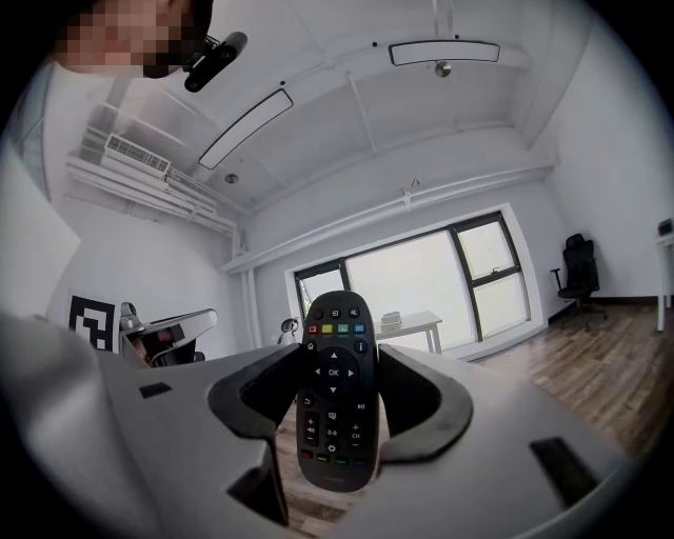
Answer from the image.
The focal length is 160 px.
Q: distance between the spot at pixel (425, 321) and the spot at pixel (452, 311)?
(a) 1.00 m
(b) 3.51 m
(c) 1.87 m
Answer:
(a)
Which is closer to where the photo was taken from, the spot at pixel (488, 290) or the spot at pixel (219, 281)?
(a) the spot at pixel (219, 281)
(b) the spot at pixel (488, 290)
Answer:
(b)
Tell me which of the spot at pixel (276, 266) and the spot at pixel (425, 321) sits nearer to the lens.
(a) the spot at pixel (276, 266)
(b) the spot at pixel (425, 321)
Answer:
(b)
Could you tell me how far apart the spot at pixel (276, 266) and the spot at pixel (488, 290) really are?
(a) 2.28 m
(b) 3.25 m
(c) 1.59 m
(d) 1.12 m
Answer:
(b)
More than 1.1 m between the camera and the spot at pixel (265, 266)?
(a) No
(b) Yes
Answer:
(b)
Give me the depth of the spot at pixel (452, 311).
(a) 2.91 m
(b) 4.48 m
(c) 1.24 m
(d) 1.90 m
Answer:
(d)
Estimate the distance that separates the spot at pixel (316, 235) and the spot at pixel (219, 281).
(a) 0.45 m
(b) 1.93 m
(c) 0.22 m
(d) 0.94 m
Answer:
(b)
